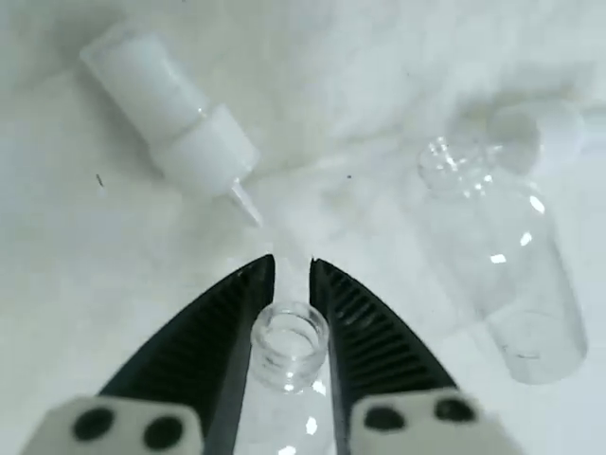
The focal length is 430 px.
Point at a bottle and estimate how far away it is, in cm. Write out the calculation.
Pixel: (489, 231)
Endpoints: (443, 284), (554, 233)
Size in pixels = √((554 - 443)² + (284 - 233)²) = 122 px
Actual size ≈ 5.2 cm
Depth = focal length × actual size / size in pixels = 430 × 5.2 / 122 = 18.3 cm
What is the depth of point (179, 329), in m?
0.102
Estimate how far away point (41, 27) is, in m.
0.107
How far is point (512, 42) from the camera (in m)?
0.143
